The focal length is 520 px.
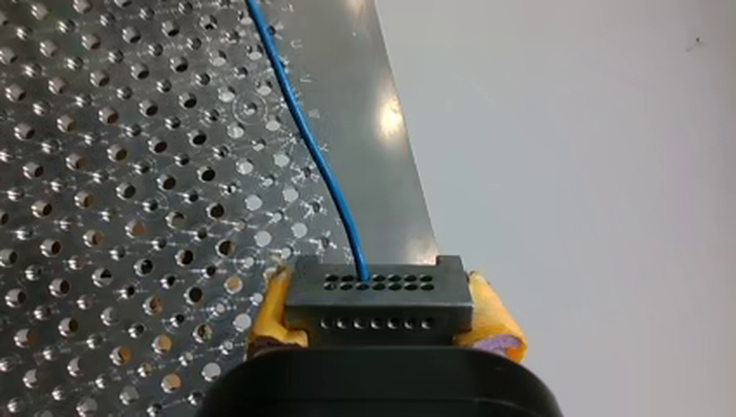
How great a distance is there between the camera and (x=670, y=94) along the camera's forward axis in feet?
1.118

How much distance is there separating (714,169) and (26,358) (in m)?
0.414

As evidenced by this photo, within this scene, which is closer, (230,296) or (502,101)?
(230,296)

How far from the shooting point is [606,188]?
33.0cm

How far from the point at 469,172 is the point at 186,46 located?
0.569ft

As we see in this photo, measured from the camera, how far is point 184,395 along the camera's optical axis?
0.263 m

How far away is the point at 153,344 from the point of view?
0.861ft

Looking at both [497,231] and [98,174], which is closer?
[98,174]

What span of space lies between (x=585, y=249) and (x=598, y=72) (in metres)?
0.113

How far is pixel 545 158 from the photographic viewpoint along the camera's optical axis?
324 mm

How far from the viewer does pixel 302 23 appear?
29.1 centimetres

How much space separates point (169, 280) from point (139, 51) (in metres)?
0.120

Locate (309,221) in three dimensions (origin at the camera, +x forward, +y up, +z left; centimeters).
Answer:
(28.1, 0.1, 3.3)

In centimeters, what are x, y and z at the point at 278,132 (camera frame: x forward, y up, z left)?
(28.2, 4.9, 4.9)

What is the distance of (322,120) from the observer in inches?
11.32

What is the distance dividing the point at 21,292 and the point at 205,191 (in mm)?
99

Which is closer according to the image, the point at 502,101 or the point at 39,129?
the point at 39,129

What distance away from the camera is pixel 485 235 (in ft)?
1.032

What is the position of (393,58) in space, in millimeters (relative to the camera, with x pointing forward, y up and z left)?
(306, 97, -13)

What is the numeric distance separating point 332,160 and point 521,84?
0.427 ft

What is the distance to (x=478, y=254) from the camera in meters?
0.313
